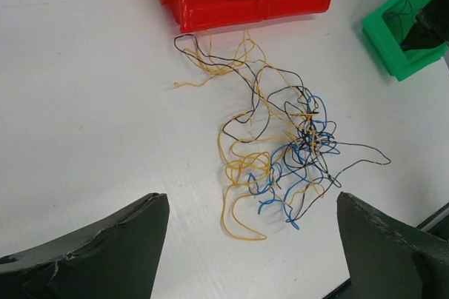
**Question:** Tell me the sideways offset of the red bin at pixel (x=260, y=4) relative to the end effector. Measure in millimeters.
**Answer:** 8 millimetres to the right

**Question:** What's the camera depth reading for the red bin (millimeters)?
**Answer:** About 413 millimetres

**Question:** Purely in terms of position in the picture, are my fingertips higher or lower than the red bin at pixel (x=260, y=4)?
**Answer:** Lower

